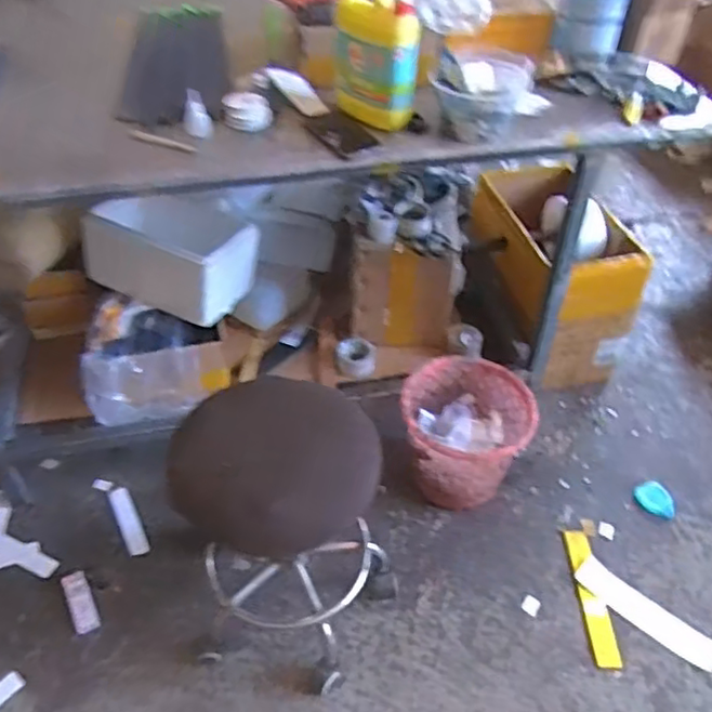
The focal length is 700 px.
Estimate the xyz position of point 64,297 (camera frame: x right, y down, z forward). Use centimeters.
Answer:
(-67.9, -13.7, 162.4)

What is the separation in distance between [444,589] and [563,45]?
3.617 feet

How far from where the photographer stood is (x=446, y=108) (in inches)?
46.01

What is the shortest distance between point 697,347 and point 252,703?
5.175ft

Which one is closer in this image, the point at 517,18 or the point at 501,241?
the point at 517,18

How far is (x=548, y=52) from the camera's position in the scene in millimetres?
1379

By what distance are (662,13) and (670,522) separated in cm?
105.6

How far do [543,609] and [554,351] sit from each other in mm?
610

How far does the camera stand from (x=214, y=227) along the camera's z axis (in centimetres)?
164.2

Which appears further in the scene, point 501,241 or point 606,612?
point 501,241

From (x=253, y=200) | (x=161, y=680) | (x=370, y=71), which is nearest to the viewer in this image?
(x=370, y=71)

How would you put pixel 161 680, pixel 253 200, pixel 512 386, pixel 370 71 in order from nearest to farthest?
pixel 370 71, pixel 161 680, pixel 512 386, pixel 253 200

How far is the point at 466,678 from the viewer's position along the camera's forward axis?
1.318 meters

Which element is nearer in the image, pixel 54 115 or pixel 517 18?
pixel 54 115

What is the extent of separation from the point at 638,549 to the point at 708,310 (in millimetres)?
946

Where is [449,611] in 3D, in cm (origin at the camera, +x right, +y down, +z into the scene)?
(18.9, 51.6, 140.6)

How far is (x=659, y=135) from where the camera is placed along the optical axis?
1.210 metres

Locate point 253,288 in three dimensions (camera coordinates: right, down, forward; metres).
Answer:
(-0.248, -0.164, 1.692)

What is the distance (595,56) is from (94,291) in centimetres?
119.5

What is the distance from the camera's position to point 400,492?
1.592 m

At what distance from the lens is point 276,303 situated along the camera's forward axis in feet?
5.739

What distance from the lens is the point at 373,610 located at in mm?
1404

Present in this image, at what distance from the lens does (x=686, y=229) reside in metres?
2.285
